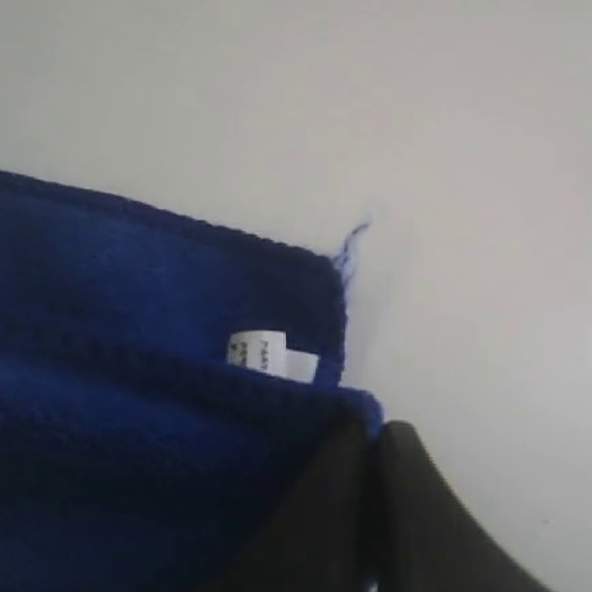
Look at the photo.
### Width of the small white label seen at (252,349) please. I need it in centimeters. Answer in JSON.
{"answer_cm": 1.3}

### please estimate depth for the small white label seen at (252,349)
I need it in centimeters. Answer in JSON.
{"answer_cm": 14.7}

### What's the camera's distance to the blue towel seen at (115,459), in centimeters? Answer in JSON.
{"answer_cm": 13.0}

